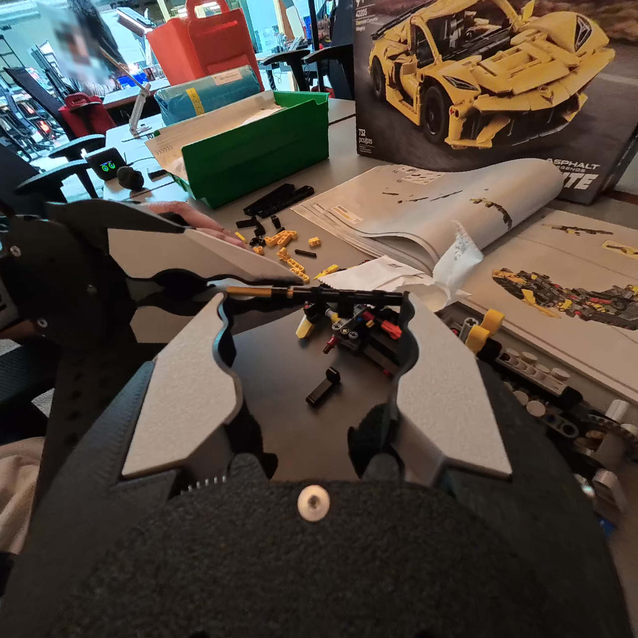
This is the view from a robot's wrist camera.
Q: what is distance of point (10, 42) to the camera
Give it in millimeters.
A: approximately 3538mm
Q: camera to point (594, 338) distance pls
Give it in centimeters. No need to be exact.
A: approximately 20cm
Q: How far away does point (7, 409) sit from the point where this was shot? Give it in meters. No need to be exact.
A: approximately 0.29m
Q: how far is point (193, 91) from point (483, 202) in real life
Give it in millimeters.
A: approximately 1129mm
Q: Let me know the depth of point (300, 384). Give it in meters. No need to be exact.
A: approximately 0.22m
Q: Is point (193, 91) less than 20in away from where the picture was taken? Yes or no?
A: no
